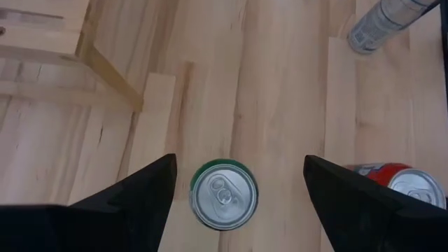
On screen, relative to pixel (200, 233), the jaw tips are higher.
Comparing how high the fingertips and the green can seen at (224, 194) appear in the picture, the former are higher.
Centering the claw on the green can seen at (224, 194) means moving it 0.011 metres left and 0.063 metres down.
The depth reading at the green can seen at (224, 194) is 0.192 metres.
